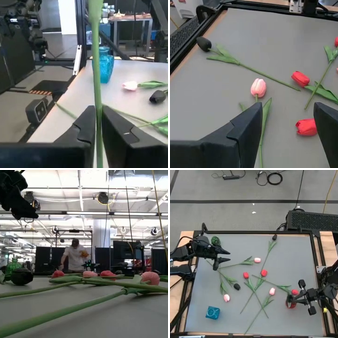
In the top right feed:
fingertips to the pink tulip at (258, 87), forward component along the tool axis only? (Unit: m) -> 0.221 meters or so.
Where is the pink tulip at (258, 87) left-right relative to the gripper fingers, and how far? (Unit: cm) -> 4.8 centimeters left or so.
